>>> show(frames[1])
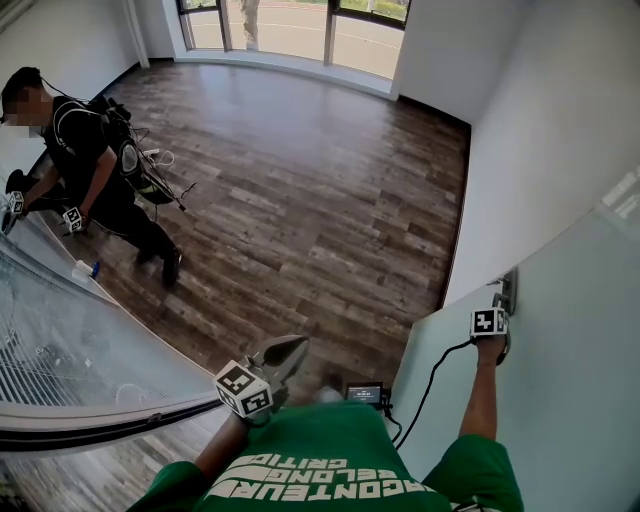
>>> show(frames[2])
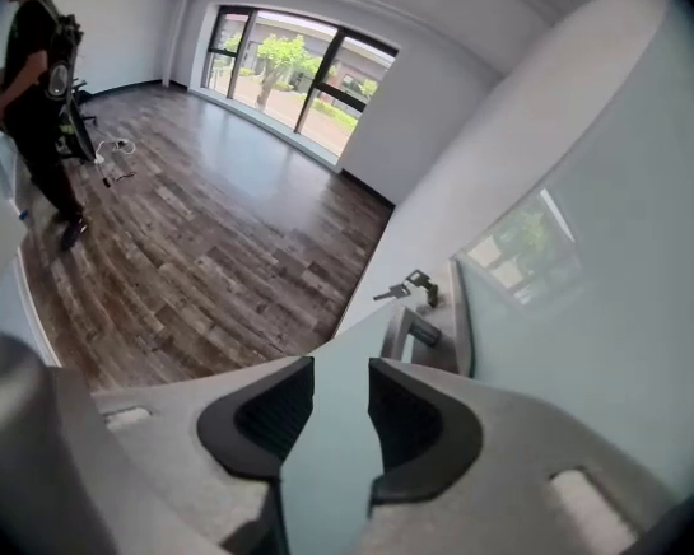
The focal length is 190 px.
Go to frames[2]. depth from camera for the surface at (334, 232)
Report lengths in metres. About 1.77 metres
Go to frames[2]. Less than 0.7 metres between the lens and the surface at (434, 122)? No
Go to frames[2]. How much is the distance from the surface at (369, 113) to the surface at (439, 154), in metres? About 0.97 metres
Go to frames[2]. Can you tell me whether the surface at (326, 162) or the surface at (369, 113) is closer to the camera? The surface at (369, 113)
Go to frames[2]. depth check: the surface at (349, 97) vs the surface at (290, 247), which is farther The surface at (349, 97)
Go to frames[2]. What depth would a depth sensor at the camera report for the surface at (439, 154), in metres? About 1.77 metres
